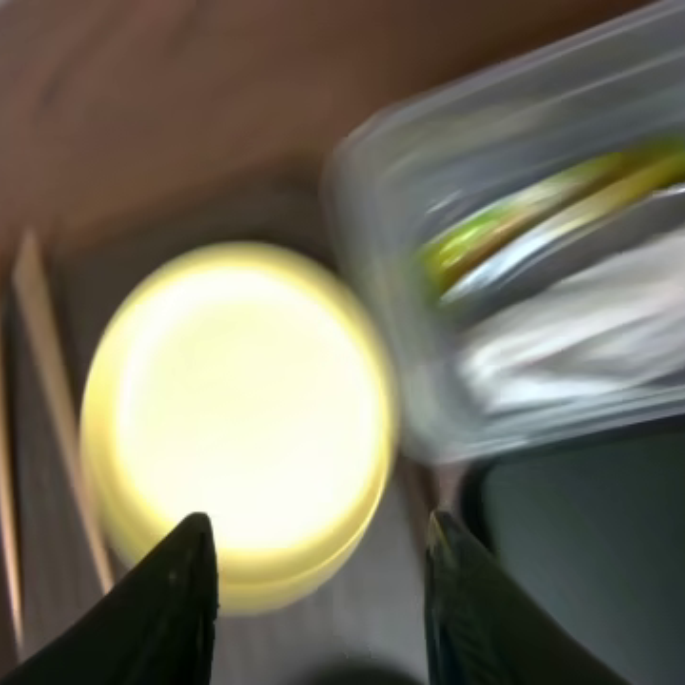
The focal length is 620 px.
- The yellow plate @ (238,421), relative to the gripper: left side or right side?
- left
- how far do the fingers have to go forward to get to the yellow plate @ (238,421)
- 229 mm
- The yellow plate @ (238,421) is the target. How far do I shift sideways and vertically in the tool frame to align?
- 43 mm left, then 117 mm down
